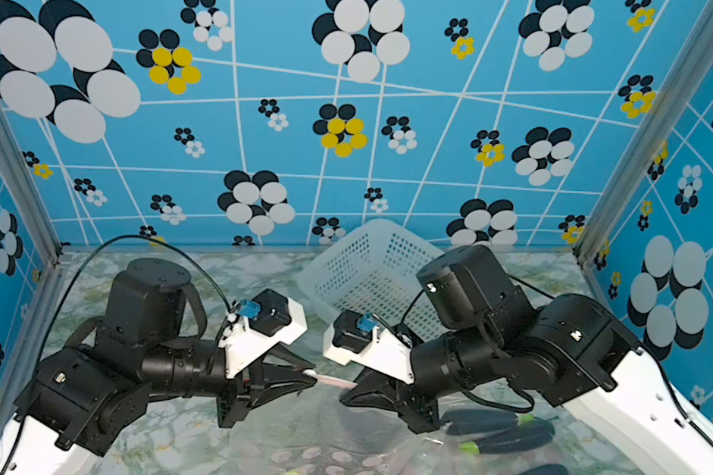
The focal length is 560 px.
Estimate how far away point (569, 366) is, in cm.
42.4
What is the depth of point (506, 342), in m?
0.48
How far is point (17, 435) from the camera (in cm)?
42.9
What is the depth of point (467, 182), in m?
1.13
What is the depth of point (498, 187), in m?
1.13
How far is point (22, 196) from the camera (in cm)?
112.3
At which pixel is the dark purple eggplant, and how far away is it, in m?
(522, 440), 0.914 m
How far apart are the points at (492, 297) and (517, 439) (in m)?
0.53
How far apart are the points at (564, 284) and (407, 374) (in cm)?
77.7
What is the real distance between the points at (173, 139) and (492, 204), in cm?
67.3
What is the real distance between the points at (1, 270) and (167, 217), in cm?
34.5
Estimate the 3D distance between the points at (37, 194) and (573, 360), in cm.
106.2
